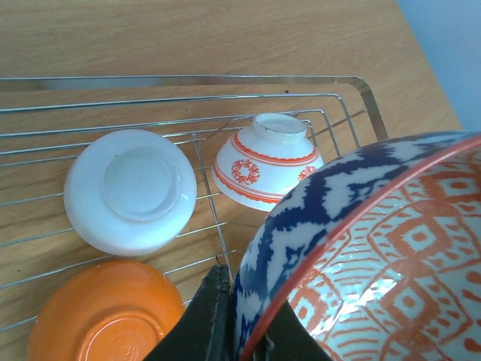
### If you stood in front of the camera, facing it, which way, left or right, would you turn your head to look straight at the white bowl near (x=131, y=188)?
Right

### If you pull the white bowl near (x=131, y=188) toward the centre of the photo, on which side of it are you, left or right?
Right

